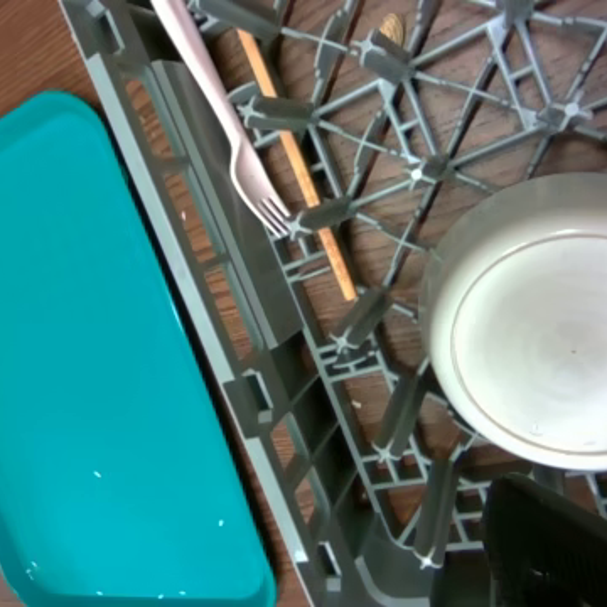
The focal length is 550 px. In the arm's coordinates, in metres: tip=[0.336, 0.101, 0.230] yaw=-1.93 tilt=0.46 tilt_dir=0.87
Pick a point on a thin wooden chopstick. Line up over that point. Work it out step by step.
Thin wooden chopstick: pixel (250, 42)
Going straight down, the gripper lands at: (413, 261)
Error right in the image: about -0.086 m
Error up in the image: about 0.110 m
Image right, in the arm's axes = (cos(yaw), sin(yaw)) = (cos(-1.93), sin(-1.93)) = (-0.352, -0.936)
Image up, in the arm's axes = (-sin(yaw), cos(yaw)) = (0.936, -0.352)
Move = error right * image right + error up * image up = -0.086 * (-0.352, -0.936) + 0.110 * (0.936, -0.352) = (0.133, 0.042) m
New position = tip + move = (0.336, 0.101) + (0.133, 0.042) = (0.469, 0.143) m
Length of the move = sqrt(0.133^2 + 0.042^2) = 0.139 m
Already lined up (within 0.02 m)? 0.139 >= 0.02, so no
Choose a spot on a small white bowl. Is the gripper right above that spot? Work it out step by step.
Small white bowl: pixel (587, 326)
Going straight down, the gripper lands at: (413, 261)
Error right in the image: about 0.070 m
Error up in the image: about 0.001 m
Image right, in the arm's axes = (cos(yaw), sin(yaw)) = (cos(-1.93), sin(-1.93)) = (-0.352, -0.936)
Image up, in the arm's axes = (-sin(yaw), cos(yaw)) = (0.936, -0.352)
Move = error right * image right + error up * image up = 0.070 * (-0.352, -0.936) + 0.001 * (0.936, -0.352) = (-0.024, -0.066) m
New position = tip + move = (0.336, 0.101) + (-0.024, -0.066) = (0.312, 0.035) m
Length of the move = sqrt((-0.024)^2 + (-0.066)^2) = 0.070 m
Lined up (within 0.02 m)? 0.070 >= 0.02, so no
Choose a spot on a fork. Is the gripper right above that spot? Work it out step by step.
Fork: pixel (253, 184)
Going straight down, the gripper lands at: (413, 261)
Error right in the image: about -0.086 m
Error up in the image: about 0.038 m
Image right, in the arm's axes = (cos(yaw), sin(yaw)) = (cos(-1.93), sin(-1.93)) = (-0.352, -0.936)
Image up, in the arm's axes = (-sin(yaw), cos(yaw)) = (0.936, -0.352)
Move = error right * image right + error up * image up = -0.086 * (-0.352, -0.936) + 0.038 * (0.936, -0.352) = (0.066, 0.067) m
New position = tip + move = (0.336, 0.101) + (0.066, 0.067) = (0.402, 0.168) m
Length of the move = sqrt(0.066^2 + 0.067^2) = 0.094 m
Lined up (within 0.02 m)? 0.094 >= 0.02, so no
